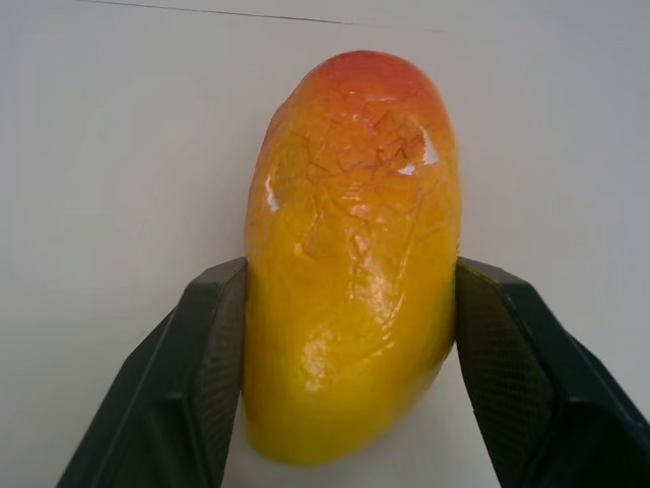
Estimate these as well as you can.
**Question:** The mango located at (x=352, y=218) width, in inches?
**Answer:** about 1.7 in

